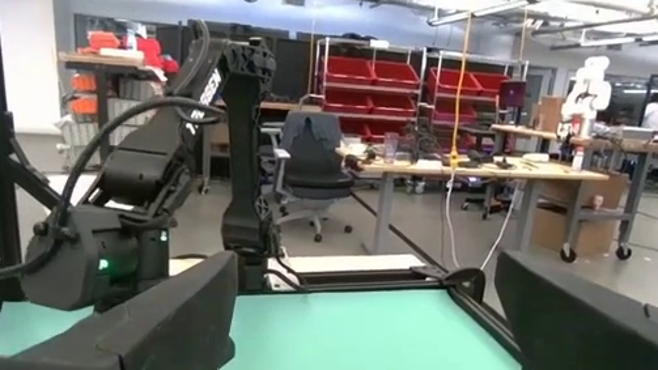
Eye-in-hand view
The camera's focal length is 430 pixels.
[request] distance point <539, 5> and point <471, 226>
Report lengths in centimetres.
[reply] 314
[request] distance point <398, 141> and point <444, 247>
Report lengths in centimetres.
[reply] 104
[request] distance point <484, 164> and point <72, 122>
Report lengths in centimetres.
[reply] 263
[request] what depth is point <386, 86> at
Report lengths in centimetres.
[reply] 459
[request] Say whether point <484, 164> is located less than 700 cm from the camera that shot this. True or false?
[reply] true
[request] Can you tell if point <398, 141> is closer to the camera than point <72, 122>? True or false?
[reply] false
